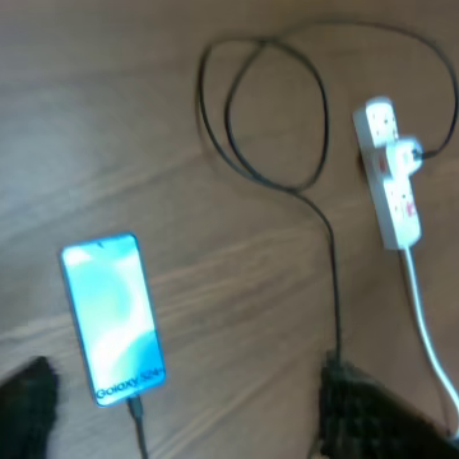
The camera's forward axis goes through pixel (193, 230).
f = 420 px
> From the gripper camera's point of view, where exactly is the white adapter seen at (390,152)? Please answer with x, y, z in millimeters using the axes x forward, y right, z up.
(534, 256, 101)
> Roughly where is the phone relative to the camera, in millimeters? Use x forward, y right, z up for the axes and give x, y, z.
(399, -86, -32)
